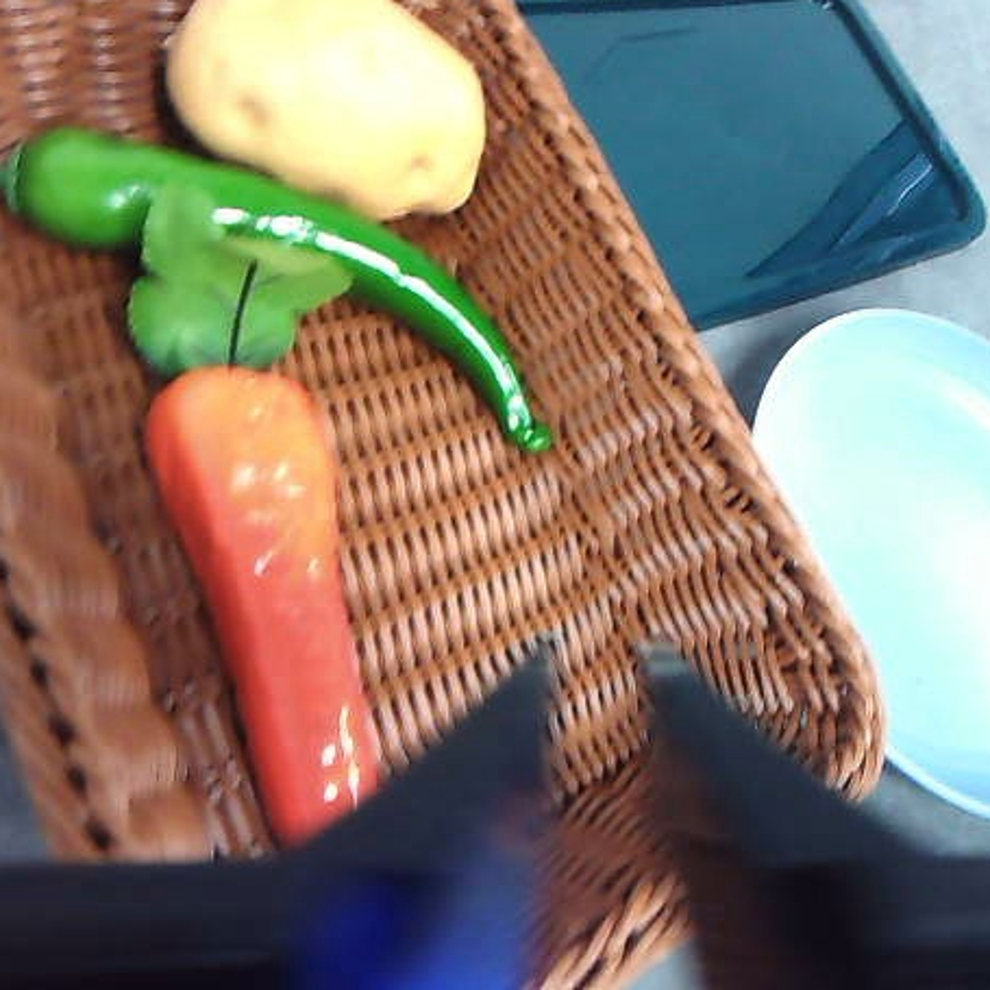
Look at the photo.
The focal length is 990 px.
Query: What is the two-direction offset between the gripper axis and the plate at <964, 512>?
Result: To center the plate at <964, 512> on the tool axis, the gripper moves 150 millimeters to the right and 88 millimeters down.
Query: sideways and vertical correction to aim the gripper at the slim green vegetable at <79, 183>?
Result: Move 135 millimeters to the left and 51 millimeters up.
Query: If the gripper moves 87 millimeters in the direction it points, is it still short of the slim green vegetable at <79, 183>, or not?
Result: yes
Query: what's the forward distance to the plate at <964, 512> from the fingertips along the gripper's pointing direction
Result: About 261 millimeters.
